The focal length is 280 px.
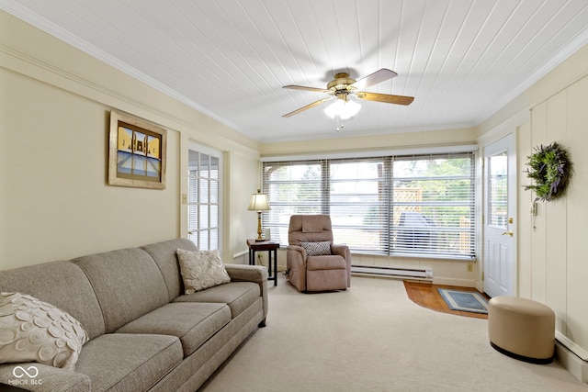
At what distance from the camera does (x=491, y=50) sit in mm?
2160

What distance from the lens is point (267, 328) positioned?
110 inches

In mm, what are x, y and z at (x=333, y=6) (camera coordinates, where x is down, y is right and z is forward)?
(-1143, 241, 1665)

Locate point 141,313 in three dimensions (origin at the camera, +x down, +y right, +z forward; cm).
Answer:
(87, -113, 205)

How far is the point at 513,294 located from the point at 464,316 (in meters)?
0.56

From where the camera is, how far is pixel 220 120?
3873mm

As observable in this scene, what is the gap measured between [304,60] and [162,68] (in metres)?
1.27

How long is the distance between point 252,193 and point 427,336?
338 cm

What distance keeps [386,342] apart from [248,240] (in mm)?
2511

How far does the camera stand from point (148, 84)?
2637 millimetres

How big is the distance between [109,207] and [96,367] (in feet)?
4.40

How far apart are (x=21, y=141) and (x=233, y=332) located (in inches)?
76.5

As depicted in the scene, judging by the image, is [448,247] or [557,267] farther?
[448,247]

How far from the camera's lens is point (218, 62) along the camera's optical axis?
2.35 m

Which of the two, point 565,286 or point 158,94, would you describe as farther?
point 158,94

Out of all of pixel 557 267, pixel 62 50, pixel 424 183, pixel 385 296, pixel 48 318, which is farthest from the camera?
pixel 424 183

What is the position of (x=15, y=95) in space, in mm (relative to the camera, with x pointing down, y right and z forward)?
(-609, -1696, 1677)

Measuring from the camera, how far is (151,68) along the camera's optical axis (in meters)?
2.44

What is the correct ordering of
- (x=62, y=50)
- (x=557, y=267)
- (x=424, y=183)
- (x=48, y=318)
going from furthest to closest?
1. (x=424, y=183)
2. (x=557, y=267)
3. (x=62, y=50)
4. (x=48, y=318)

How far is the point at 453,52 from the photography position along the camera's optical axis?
2.19 metres

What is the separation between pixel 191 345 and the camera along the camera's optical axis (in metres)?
1.72

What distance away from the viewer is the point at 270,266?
455 centimetres

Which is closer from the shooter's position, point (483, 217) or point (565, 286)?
point (565, 286)
